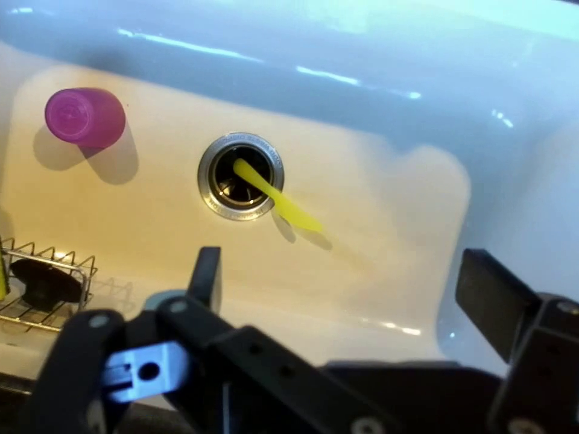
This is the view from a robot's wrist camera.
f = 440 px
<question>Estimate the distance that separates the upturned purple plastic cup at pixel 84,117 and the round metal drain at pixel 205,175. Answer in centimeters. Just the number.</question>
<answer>16.6</answer>
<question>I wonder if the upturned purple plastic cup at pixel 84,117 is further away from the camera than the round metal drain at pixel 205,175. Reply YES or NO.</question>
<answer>NO.</answer>
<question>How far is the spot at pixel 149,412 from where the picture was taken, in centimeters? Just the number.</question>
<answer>38.4</answer>
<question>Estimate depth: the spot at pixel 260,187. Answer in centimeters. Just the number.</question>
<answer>57.8</answer>
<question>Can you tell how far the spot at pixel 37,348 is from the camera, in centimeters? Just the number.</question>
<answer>41.4</answer>
